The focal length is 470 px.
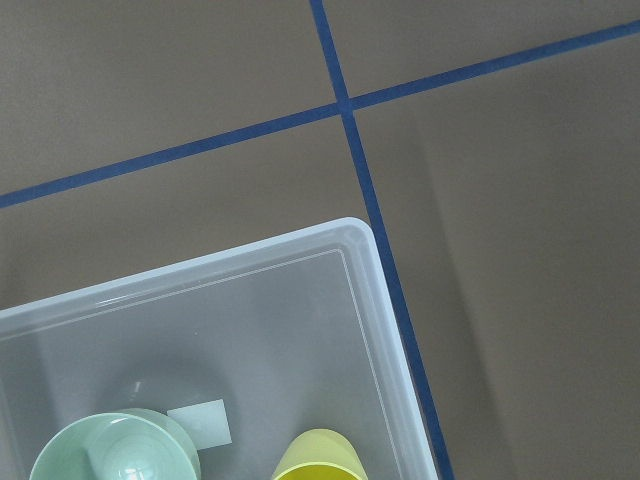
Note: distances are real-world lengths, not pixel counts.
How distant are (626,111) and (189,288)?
373mm

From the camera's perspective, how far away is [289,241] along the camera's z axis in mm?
265

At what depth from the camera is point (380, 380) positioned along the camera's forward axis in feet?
1.186

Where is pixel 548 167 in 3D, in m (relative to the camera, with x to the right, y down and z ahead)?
(0.180, -0.060, 0.367)

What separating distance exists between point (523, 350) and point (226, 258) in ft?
0.807

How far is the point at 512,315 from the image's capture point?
0.365 m

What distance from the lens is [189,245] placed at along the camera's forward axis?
366 millimetres

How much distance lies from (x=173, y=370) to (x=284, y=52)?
26.5cm

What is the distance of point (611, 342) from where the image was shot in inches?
14.33

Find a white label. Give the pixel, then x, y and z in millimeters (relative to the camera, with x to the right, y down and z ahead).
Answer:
(198, 423), at (-95, 141, 362)

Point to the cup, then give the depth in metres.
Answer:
(320,459), 0.284 metres

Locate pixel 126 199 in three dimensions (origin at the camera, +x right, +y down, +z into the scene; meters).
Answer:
(-0.153, -0.034, 0.367)

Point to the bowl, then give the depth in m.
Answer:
(115, 455), 0.361 m

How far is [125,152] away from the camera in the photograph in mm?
368

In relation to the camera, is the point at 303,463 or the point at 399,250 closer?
the point at 303,463

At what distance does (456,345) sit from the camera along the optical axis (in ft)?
1.194

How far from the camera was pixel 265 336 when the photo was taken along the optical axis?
363mm

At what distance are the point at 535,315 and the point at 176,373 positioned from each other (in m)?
0.284

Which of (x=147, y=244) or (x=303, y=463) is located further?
(x=147, y=244)
